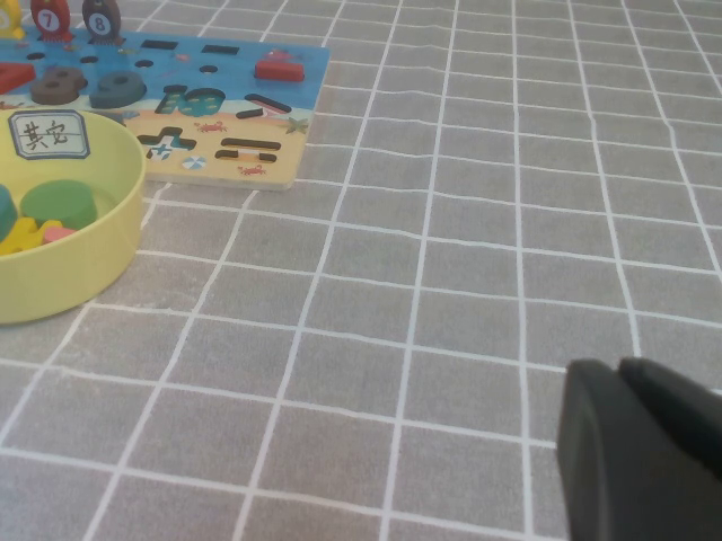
Give me the range from the camera to the spot at pixel [426, 263].
[A] 697 mm
[B] 332 mm
Answer: B
Tell me by how much the spot at pixel [432, 242] is farther from the camera than the spot at pixel [61, 338].
[A] 90 mm
[B] 52 mm
Answer: B
How far into the scene is the spot at pixel [601, 267], counting from the camera?
[A] 223 mm
[B] 332 mm
Answer: B
Between the spot at pixel [61, 338] and the bare counter located at [450, 282], how far is it?
[A] 909 mm
[B] 174 mm
[C] 303 mm
[D] 525 mm
Answer: B
